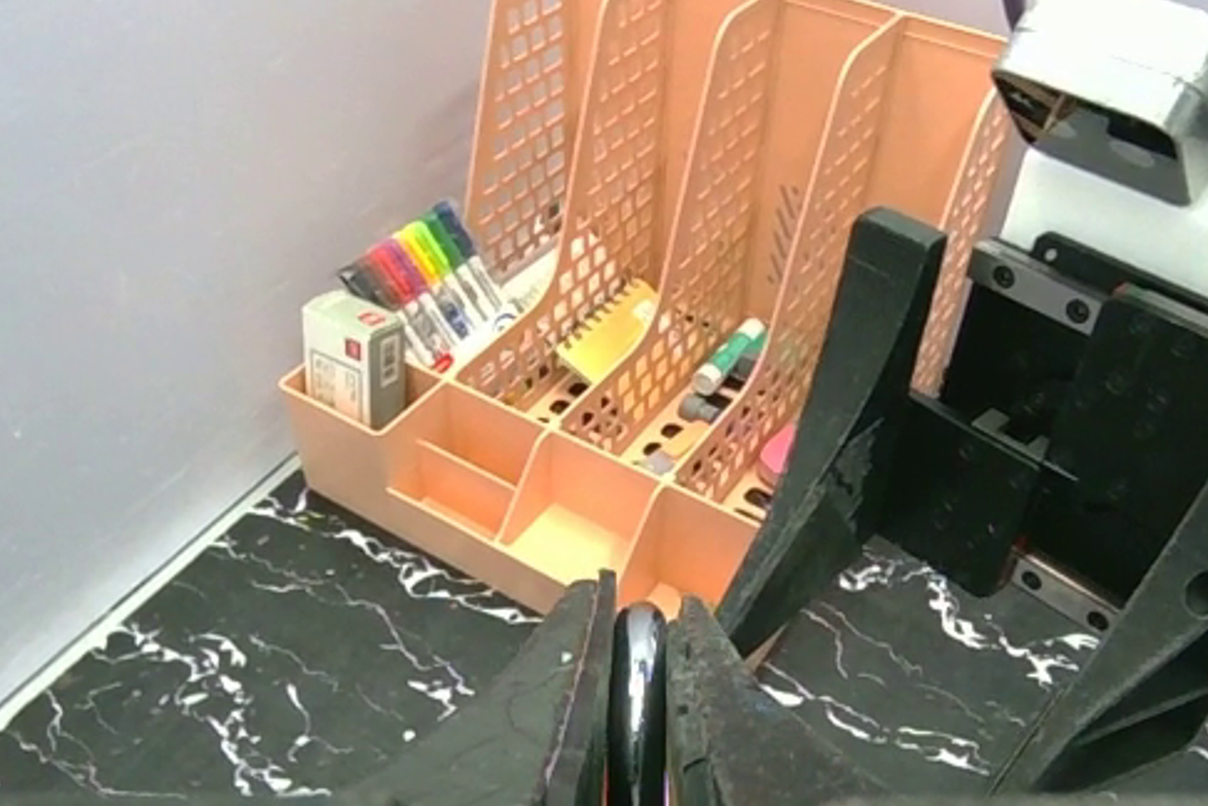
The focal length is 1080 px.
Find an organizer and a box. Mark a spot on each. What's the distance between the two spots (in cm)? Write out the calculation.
Organizer: at (714, 150), depth ~ 69.0 cm
Box: at (349, 354), depth ~ 64.6 cm
Difference across the image ~ 26.0 cm
Depth difference = 69.0 - 64.6 = 4.4 cm
Distance = sqrt(difference across the image**2 + depth difference**2) = sqrt(26.0**2 + 4.4**2) = 26.4 cm
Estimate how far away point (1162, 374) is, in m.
0.23
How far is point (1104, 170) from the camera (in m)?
0.23
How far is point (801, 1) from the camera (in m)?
0.67
